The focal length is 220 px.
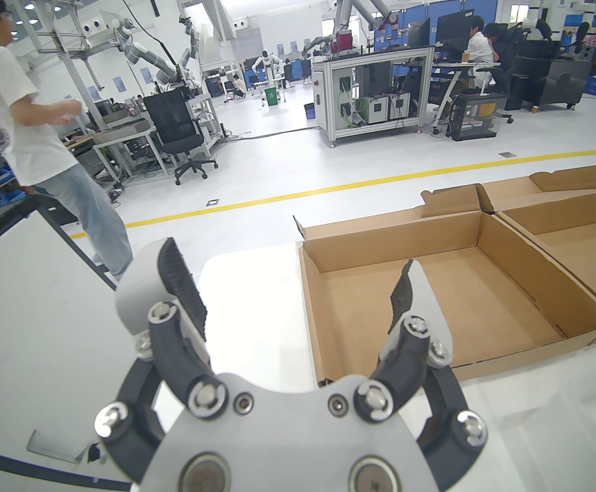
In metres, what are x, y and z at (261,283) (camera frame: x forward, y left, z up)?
(0.421, 0.055, -0.065)

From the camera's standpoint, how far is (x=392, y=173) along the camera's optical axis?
2122 millimetres

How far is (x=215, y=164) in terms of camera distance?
302.6 cm

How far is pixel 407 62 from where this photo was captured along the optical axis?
274.6 cm

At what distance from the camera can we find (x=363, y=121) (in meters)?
2.855

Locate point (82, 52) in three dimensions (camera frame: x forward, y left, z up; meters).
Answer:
(3.082, 3.290, 3.096)

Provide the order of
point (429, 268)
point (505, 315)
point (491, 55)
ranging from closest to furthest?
1. point (505, 315)
2. point (429, 268)
3. point (491, 55)

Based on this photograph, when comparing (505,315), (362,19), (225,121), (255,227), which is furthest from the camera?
(225,121)

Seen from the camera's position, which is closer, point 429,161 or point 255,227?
point 255,227

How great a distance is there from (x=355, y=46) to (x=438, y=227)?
10.638 feet

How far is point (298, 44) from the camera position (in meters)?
4.739

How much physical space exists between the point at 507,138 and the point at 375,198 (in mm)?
1959

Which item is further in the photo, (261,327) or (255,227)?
(255,227)

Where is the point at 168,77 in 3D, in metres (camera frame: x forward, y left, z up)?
(2.845, 1.638, 2.306)

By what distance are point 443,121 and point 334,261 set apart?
133.31 inches

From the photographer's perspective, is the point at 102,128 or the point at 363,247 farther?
the point at 102,128

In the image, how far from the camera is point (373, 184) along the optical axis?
2019 mm

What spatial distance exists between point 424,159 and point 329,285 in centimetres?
245.9

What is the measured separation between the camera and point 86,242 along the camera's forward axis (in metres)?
2.150

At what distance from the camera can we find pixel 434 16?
240.3cm

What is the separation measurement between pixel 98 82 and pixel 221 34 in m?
2.656

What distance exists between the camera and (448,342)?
0.083m

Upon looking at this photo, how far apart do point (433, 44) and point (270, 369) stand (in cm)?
389.1
